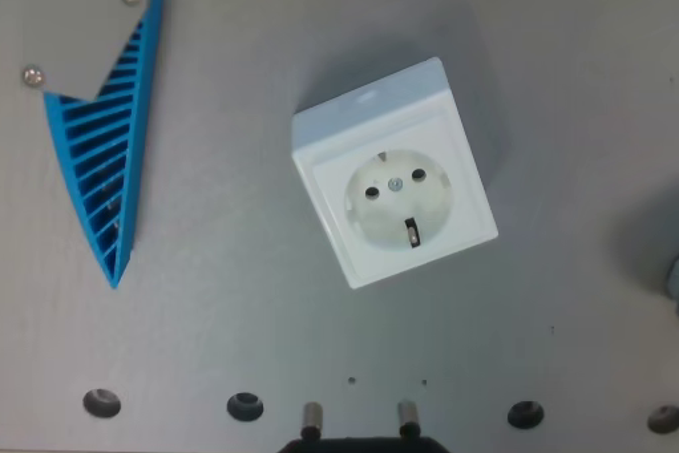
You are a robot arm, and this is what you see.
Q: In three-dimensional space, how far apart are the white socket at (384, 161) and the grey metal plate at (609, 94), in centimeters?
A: Around 10.5 cm, point to point.
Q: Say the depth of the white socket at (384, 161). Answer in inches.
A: 11.5 in from the camera.
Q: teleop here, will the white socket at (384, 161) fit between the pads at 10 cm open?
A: Yep
